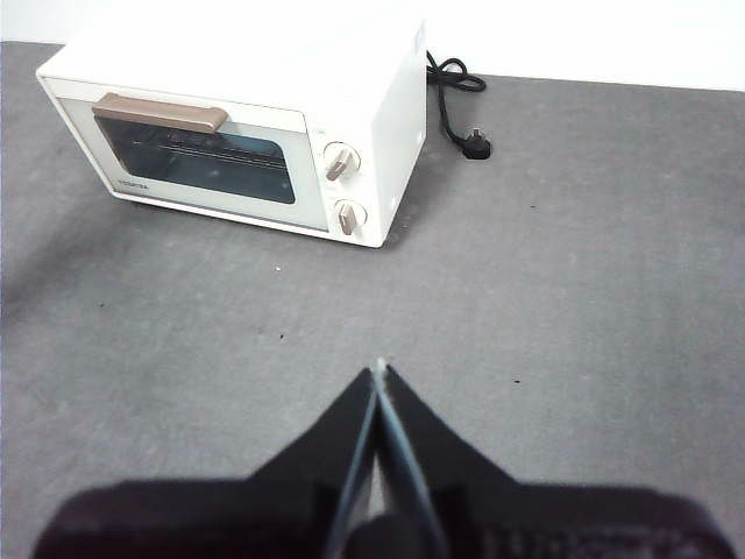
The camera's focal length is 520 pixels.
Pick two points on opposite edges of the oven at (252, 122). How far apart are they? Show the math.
Physical size ≈ 40.8 cm
Edge pixels: (63, 119), (425, 125)
Apparent size = √((425 − 63)² + (125 − 119)²) = 362 px
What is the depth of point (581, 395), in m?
0.503
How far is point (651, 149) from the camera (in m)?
0.706
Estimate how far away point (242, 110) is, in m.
0.490
